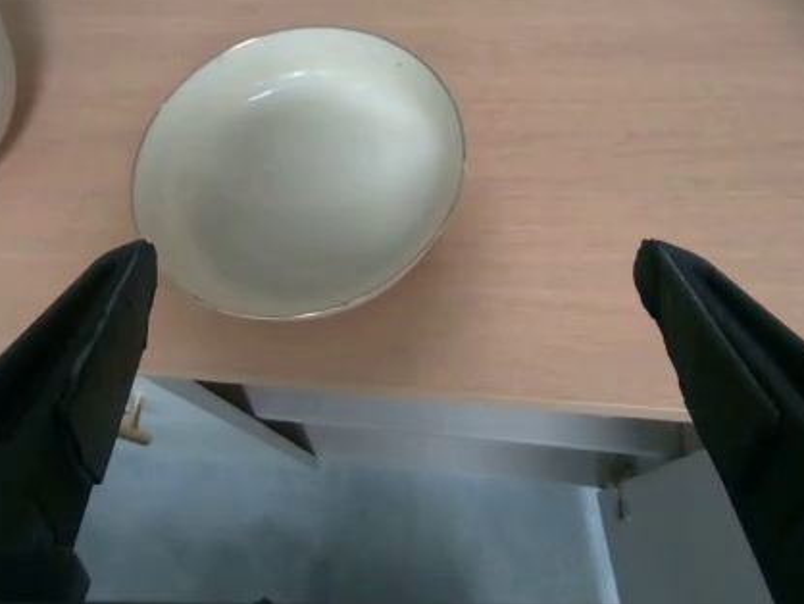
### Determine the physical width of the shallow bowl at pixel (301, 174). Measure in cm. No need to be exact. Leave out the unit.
14

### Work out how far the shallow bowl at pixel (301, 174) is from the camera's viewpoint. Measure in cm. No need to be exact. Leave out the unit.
28

